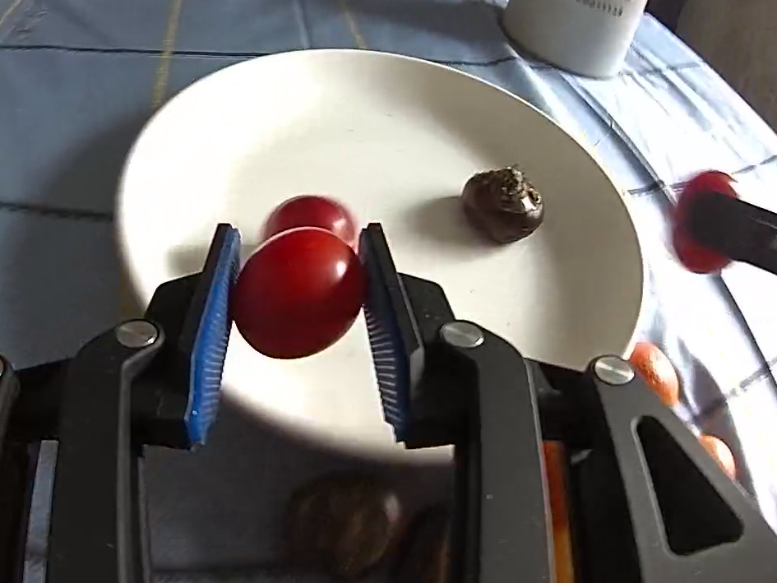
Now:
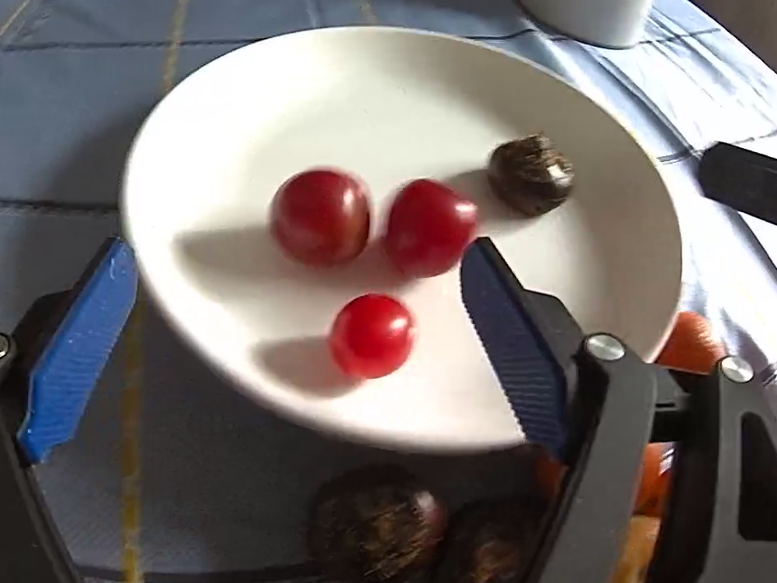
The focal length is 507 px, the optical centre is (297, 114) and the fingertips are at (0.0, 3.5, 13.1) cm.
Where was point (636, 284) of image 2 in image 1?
[597, 312]
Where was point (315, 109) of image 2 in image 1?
[304, 128]
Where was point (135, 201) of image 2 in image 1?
[129, 212]
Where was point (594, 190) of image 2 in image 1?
[563, 221]
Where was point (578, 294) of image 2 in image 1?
[540, 320]
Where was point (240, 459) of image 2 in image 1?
[221, 461]
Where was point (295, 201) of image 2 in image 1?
[287, 223]
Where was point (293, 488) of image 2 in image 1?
[268, 490]
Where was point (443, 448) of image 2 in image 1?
[409, 458]
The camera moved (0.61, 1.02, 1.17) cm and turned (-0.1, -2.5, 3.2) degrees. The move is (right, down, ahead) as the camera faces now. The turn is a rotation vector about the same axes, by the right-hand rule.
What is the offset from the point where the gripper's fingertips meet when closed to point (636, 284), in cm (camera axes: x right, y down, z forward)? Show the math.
Match in image 1: (597, 312)
Lens distortion: too large to triangulate
Estimated depth: about 17.1 cm
Right of the camera: about 14.4 cm
Down from the camera: about 7.2 cm
Offset = (right, down, depth) - fingertips = (14.4, 7.2, 17.1) - (0.0, 3.5, 13.1) = (14.4, 3.7, 4.0) cm
Would closing now pinch that exact spot? no
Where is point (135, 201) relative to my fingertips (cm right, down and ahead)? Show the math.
Match in image 1: (129, 212)
Lens distortion: small
Corrected for the turn = (129, 212) rotated by (0.1, 2.5, -3.2) degrees = (159, 218)
Shift in x = 159 - 135 = 24 px
Pixels from centre = 159 - 297 = -138 px
Depth = (focal length * move right - pixels from centre * move ahead) / shift = (507 * 0.61 - (-138) * 1.17) / 24 = (309.27 - (-161.46)) / 24 = 470.73 / 24 = 19.6 cm
Right of the camera: about -6.6 cm
Down from the camera: about 3.5 cm
Offset = (right, down, depth) - fingertips = (-6.6, 3.5, 19.6) - (0.0, 3.5, 13.1) = (-6.6, 0.0, 6.5) cm
Would closing now pinch that exact spot? no
